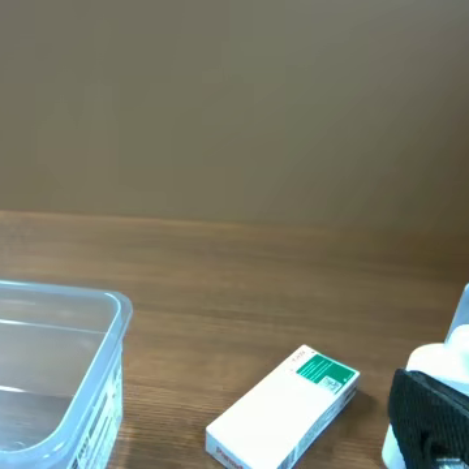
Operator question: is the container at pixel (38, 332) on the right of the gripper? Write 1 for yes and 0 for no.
0

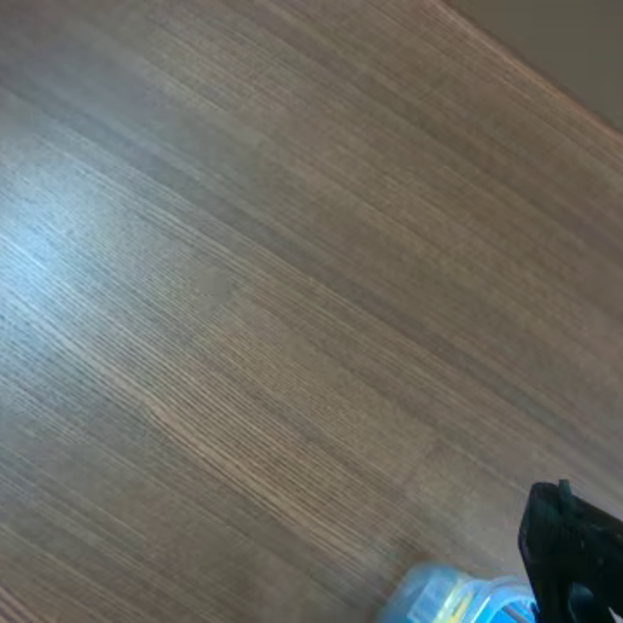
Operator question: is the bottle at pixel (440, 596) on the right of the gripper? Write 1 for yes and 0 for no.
1

